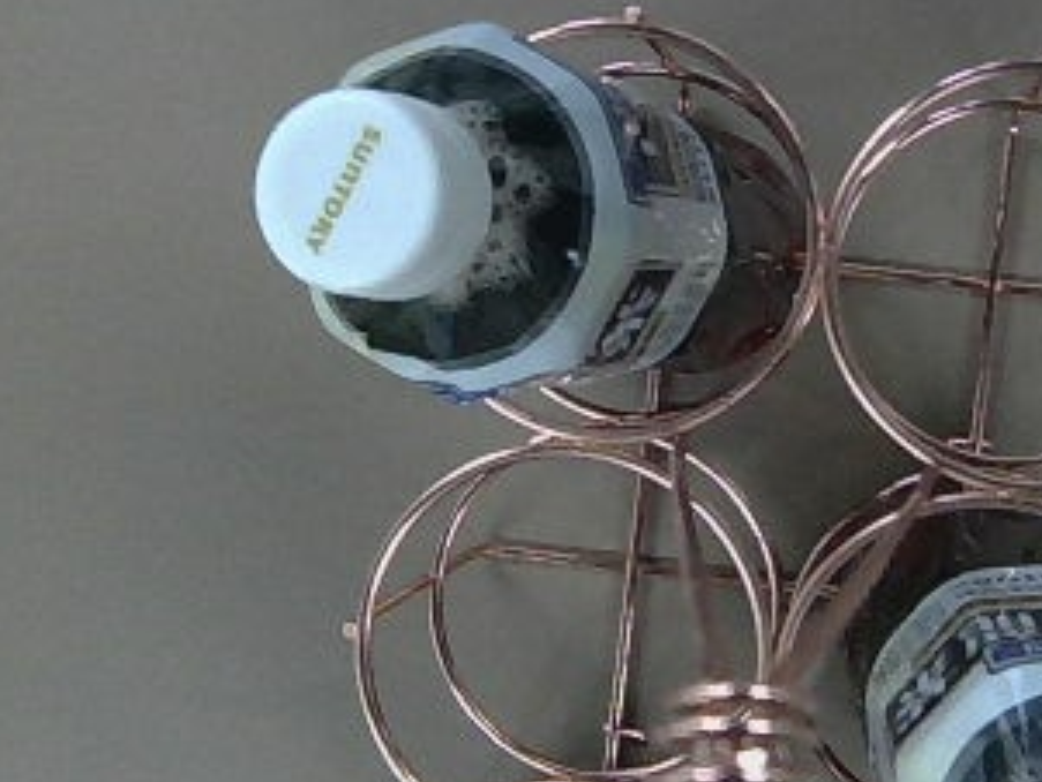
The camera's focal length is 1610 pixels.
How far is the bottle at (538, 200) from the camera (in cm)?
27.0
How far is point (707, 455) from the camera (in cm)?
43.8
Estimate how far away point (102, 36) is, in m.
0.456
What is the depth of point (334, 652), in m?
0.451
